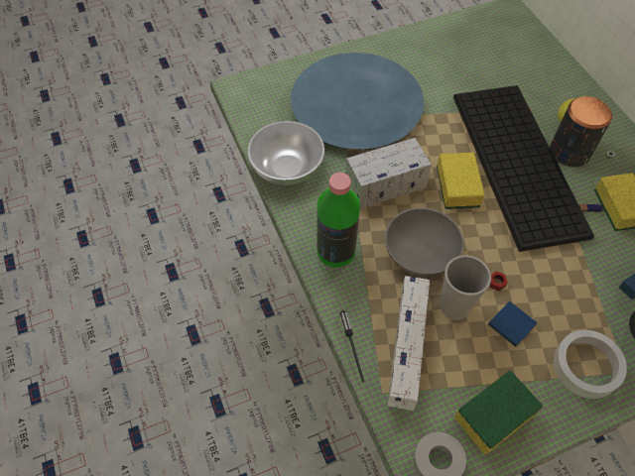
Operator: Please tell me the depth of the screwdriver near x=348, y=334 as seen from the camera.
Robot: 97.4 cm
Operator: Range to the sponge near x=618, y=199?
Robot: 108.1 cm
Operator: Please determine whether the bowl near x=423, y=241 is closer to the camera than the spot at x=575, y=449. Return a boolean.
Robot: True
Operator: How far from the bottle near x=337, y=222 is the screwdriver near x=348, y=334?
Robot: 17.3 cm
